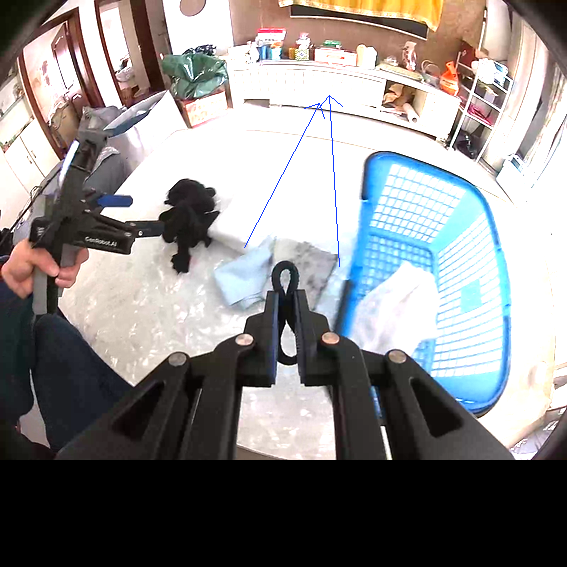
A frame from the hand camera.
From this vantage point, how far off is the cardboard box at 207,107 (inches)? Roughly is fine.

51 inches

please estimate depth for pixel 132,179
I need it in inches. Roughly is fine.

17 inches

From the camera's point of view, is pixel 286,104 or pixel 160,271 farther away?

pixel 286,104

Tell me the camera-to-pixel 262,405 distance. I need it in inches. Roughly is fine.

8 inches

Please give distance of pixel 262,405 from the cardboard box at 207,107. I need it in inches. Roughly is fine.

66 inches

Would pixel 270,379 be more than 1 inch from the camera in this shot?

yes

